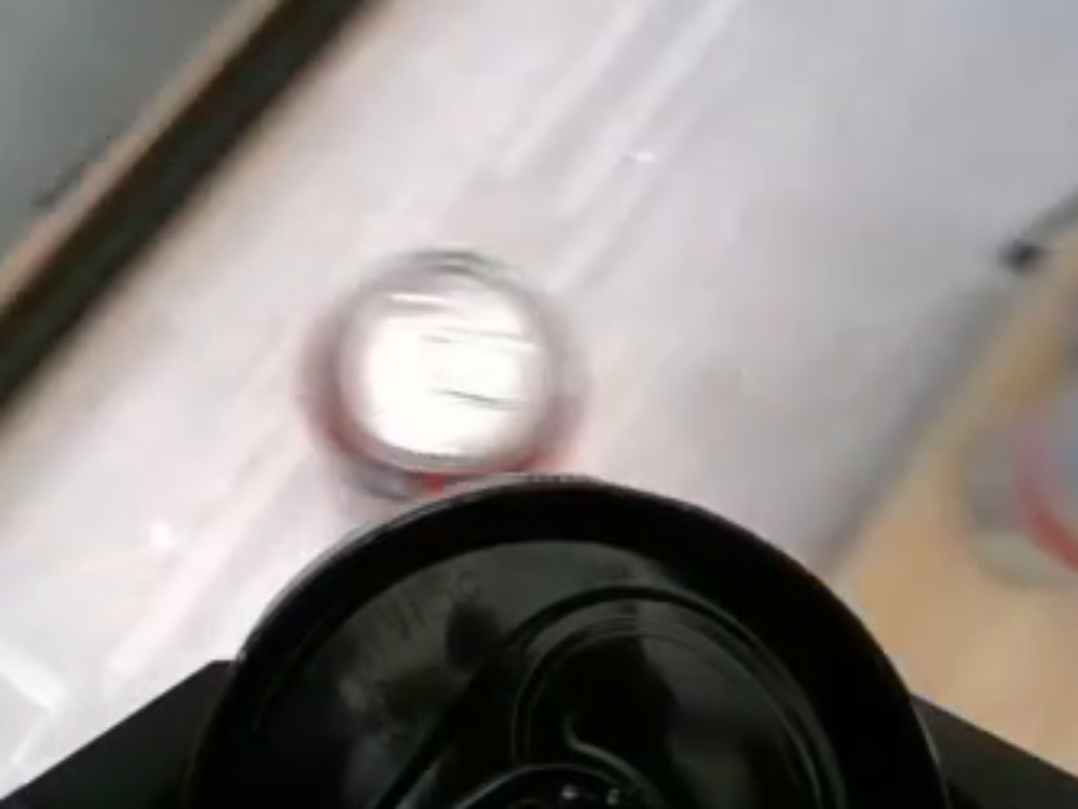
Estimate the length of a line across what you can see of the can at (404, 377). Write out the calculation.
Physical size ≈ 6.2 cm
Edge pixels: (305, 402), (563, 340)
Apparent size = √((563 - 305)² + (402 - 340)²) = 265 px
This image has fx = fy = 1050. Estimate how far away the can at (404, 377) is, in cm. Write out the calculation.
Distance from the camera = focal length × physical size / apparent size = 1050 × 6.2 / 265 = 24.6 cm
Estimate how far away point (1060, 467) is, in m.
0.27
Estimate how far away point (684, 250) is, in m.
0.38
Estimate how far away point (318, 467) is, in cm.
36.1
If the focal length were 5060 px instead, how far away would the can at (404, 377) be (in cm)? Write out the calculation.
Distance from the camera = focal length × physical size / apparent size = 5060 × 6.2 / 265 = 118.4 cm
